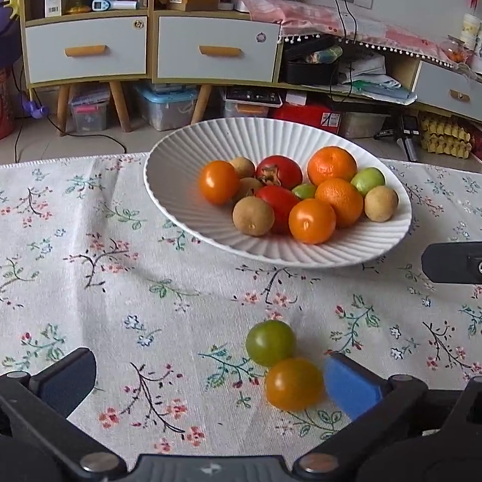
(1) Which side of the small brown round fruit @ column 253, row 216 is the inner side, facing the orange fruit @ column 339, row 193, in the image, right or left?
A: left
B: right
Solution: B
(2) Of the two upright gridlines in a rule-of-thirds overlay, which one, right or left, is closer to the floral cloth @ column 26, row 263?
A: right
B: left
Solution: B
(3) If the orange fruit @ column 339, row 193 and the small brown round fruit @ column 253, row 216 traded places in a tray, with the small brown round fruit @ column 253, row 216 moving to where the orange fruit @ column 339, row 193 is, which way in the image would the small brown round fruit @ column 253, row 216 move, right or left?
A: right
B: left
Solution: A
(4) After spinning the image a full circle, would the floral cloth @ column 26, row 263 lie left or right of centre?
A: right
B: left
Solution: B
